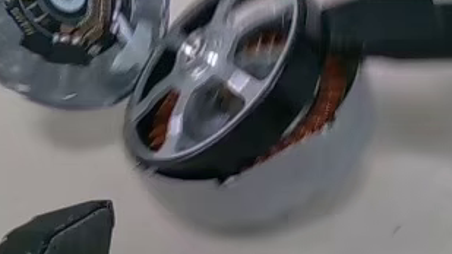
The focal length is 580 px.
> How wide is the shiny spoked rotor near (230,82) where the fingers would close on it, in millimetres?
72 mm.
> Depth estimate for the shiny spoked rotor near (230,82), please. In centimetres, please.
18.1 cm.
